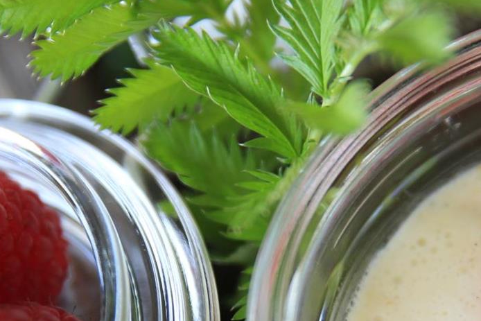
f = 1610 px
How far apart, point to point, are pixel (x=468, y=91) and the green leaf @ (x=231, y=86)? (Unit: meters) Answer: 0.027 m
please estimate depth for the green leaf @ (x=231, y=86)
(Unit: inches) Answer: 6.7 in
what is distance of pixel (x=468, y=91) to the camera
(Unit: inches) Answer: 7.0 in
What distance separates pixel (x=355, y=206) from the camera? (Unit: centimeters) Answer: 17.8 cm
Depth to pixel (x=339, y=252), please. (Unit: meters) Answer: 0.178 m
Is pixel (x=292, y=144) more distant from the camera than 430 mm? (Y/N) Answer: N
